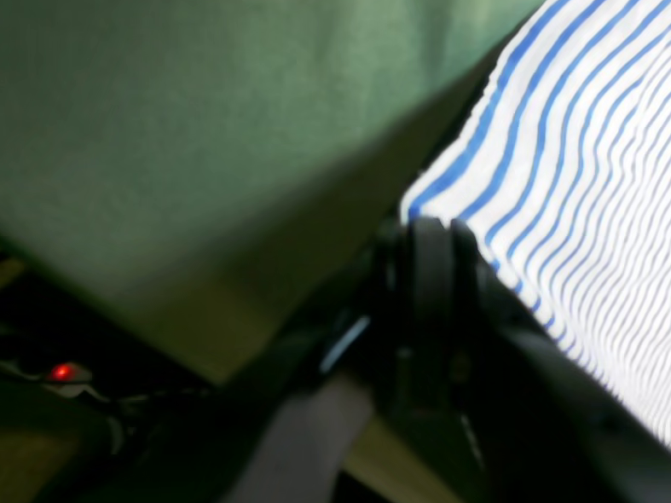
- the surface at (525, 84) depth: 258 millimeters.
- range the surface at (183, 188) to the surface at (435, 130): 123 millimeters.
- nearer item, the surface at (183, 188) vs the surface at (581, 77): The surface at (183, 188).
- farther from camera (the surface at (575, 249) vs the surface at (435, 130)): The surface at (575, 249).
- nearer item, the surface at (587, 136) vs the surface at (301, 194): The surface at (301, 194).
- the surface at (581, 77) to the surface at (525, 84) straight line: 61 millimeters.
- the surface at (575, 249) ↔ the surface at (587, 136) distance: 77 millimeters.
